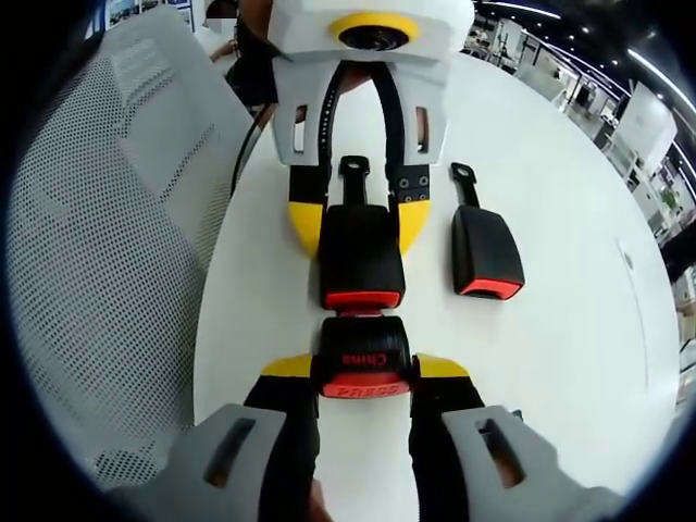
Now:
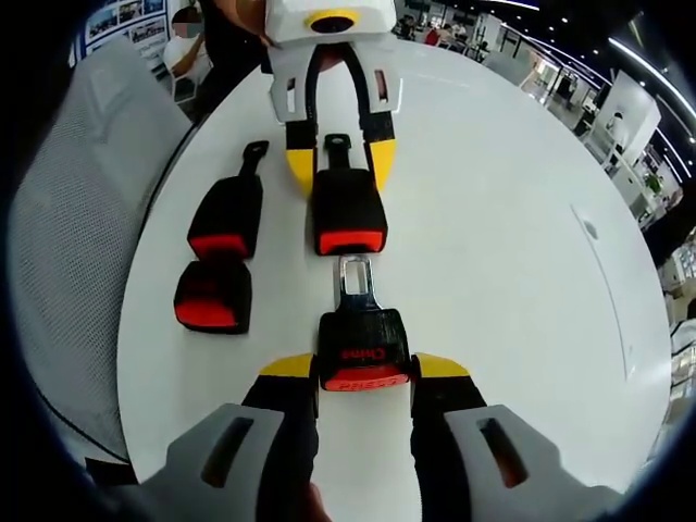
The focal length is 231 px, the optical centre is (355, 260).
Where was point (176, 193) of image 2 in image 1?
[253, 200]
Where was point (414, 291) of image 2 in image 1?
[529, 324]
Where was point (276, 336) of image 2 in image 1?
hidden
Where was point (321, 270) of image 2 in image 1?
[461, 308]
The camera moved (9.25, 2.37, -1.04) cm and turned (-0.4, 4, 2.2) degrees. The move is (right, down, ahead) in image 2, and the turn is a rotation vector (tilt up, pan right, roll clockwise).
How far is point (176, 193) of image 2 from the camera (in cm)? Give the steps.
In image 1: (253, 200)
Lens distortion: too large to triangulate
Depth ≈ 19.1 cm
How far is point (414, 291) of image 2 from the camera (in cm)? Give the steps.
In image 1: (529, 324)
Lens distortion: too large to triangulate
Depth ≈ 16.6 cm
